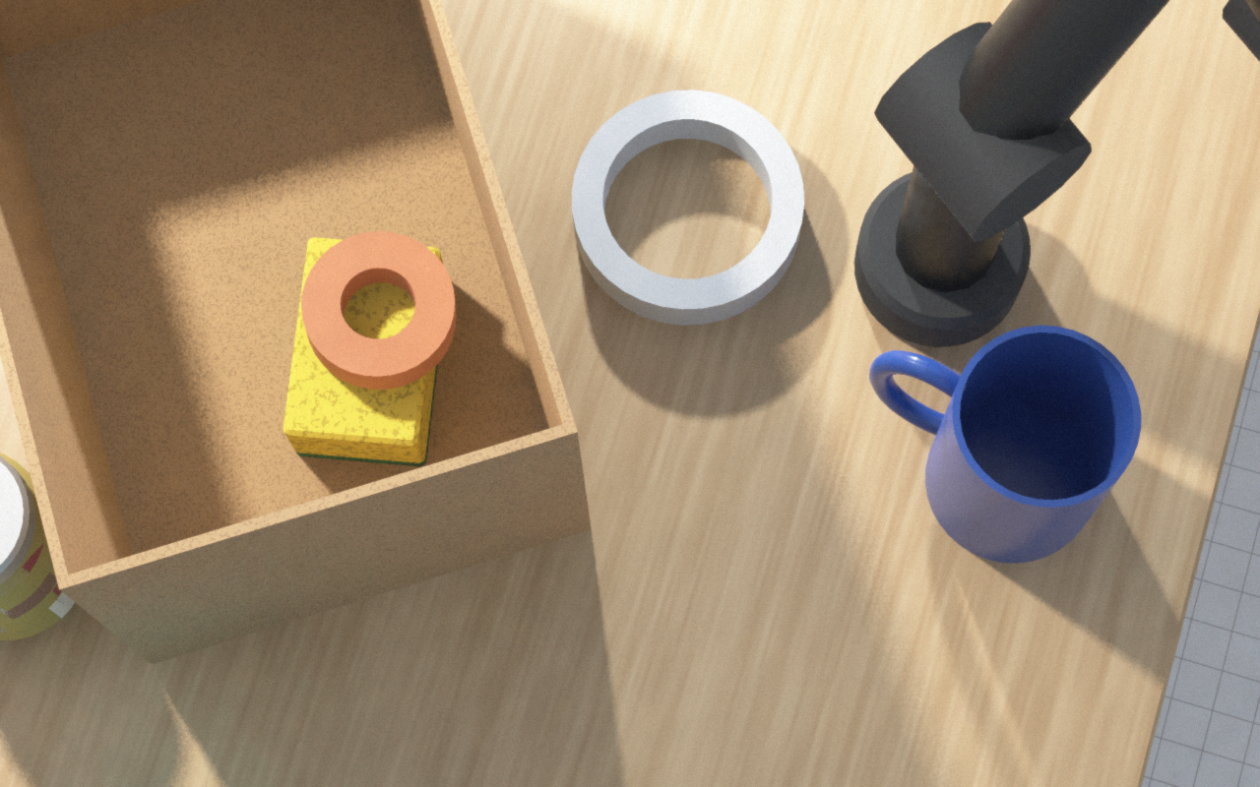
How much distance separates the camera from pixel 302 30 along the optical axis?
1.157 m

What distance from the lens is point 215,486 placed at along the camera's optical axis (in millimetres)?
1099

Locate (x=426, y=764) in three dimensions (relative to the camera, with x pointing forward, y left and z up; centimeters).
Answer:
(106.8, 8.7, -16.0)

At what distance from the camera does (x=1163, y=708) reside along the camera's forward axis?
1.933 meters

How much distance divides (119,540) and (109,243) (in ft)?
0.482

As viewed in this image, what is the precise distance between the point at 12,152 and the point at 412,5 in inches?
7.76

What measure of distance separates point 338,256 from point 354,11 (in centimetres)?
15.4

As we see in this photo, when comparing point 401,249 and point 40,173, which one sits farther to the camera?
point 40,173

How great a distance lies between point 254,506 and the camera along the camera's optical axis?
3.596 ft

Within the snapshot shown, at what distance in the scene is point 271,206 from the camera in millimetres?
1134

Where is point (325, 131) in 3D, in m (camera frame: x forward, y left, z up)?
(1.143, 0.140, 0.121)

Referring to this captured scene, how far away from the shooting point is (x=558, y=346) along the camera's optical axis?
3.664 ft

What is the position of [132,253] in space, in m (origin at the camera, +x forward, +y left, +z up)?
(1.129, 0.226, 0.064)

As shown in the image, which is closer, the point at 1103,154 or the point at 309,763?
the point at 309,763

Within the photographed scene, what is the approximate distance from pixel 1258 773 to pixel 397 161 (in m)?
1.057

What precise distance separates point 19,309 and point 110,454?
130 mm

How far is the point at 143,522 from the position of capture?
1095mm

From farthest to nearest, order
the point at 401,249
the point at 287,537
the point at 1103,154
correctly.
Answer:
the point at 1103,154
the point at 401,249
the point at 287,537

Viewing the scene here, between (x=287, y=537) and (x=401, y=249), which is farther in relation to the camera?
(x=401, y=249)

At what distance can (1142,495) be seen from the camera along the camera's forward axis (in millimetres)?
1094

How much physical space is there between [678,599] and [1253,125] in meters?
0.344

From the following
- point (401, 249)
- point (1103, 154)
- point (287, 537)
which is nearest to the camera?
point (287, 537)

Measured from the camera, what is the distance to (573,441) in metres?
0.941
